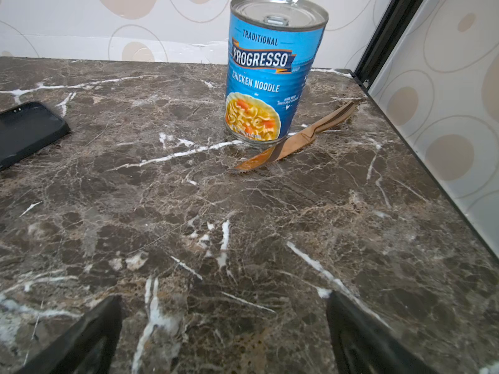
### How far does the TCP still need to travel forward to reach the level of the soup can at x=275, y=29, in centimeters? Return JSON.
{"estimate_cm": 12.7}

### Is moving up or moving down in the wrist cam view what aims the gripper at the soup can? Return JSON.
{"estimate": "up"}

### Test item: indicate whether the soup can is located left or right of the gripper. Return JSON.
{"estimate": "right"}

